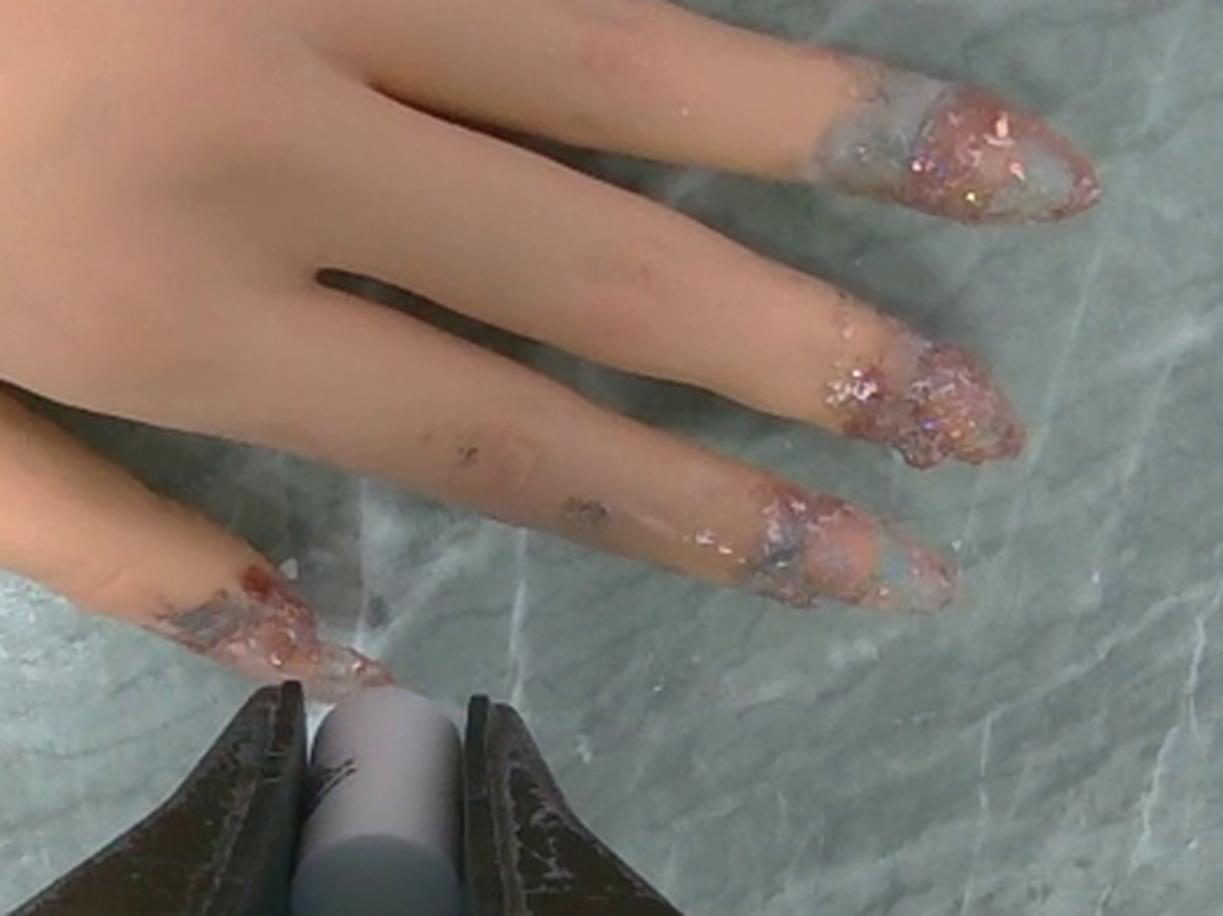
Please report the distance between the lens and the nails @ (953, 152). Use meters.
0.146
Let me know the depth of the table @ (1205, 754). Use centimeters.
21.6
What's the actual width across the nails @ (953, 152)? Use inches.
0.5
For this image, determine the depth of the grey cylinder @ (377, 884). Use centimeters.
11.8
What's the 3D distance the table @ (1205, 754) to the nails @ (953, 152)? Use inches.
4.7
